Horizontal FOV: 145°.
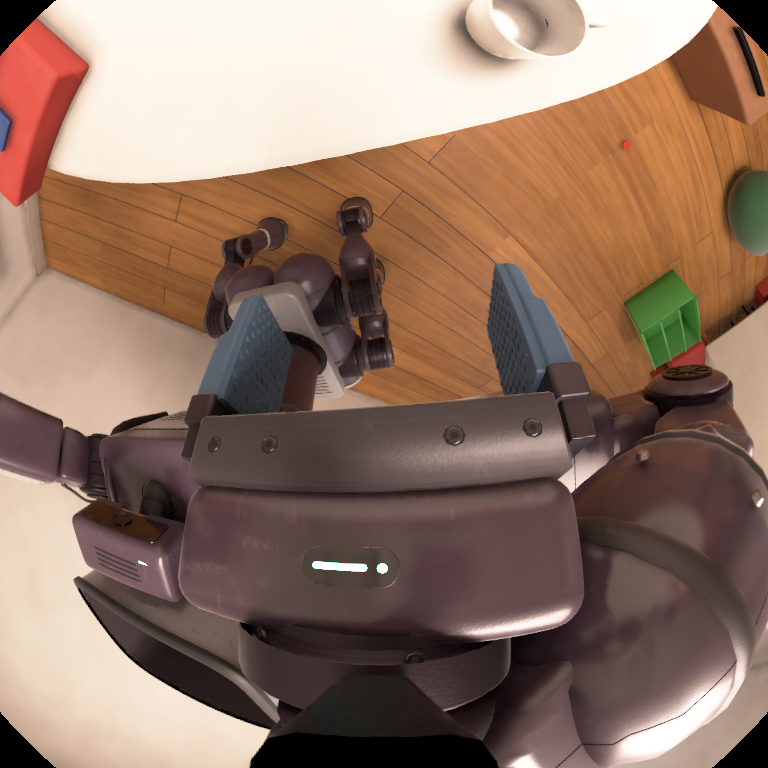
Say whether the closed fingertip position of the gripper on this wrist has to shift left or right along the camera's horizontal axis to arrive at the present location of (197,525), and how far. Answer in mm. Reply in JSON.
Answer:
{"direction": "left", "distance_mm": 43}

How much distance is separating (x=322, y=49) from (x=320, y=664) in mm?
365

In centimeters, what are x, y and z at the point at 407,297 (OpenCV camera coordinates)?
(10.8, -39.6, 135.3)

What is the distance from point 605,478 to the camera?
3.55 inches

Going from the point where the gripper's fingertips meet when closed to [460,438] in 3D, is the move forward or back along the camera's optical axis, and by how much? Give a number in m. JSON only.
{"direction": "back", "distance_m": 0.065}

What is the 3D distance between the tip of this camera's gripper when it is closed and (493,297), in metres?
0.048

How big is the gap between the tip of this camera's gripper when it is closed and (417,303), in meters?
1.311

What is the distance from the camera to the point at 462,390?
2.002 m

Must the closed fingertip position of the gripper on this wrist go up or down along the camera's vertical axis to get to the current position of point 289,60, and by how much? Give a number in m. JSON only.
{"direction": "up", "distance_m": 0.262}

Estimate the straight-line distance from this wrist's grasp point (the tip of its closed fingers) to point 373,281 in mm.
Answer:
588

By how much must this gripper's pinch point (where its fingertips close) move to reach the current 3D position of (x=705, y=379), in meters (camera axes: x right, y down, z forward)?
(0.272, 0.028, 0.025)

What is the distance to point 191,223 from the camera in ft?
3.163

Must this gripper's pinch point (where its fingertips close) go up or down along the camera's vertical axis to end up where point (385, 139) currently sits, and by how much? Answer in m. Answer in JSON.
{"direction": "up", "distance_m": 0.214}

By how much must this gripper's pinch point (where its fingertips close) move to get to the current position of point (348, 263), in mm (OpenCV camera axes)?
(-85, -262, 572)

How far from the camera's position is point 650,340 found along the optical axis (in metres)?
1.439

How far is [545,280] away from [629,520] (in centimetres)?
143.8

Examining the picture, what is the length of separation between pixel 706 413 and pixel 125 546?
1.691ft

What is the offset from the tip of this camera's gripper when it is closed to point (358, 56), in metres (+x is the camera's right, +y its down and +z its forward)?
(-0.021, -0.259, 0.029)

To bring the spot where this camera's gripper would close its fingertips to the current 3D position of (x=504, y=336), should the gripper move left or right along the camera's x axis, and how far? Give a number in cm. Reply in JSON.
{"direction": "right", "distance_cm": 4.7}

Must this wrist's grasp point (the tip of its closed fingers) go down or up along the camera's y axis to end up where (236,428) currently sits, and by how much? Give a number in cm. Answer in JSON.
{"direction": "down", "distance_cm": 4.4}
